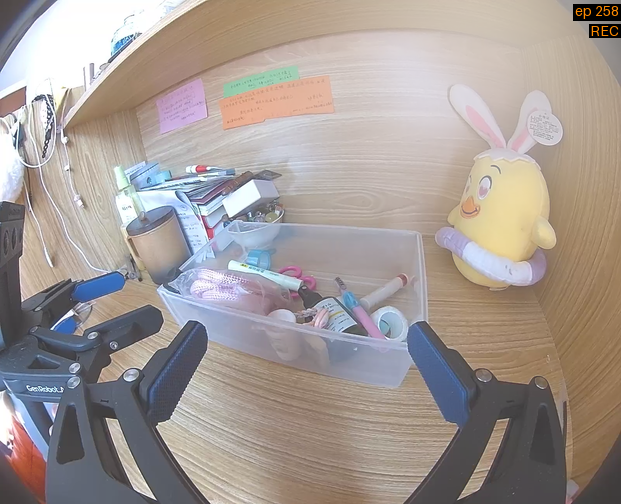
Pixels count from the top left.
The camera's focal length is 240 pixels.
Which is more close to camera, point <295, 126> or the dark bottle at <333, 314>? The dark bottle at <333, 314>
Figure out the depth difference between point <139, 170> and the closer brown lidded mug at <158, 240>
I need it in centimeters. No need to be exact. 8 cm
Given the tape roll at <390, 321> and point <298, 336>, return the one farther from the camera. The tape roll at <390, 321>
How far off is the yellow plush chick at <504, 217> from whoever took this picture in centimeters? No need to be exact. 19 cm
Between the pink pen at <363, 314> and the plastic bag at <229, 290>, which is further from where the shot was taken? The pink pen
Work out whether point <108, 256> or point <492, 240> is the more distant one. Point <108, 256>
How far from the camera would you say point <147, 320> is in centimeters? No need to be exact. 12 cm
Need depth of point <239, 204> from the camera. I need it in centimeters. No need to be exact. 37 cm
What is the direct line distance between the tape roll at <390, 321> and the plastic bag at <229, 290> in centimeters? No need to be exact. 15 cm
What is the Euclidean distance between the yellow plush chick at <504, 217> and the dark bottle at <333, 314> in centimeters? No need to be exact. 21 cm
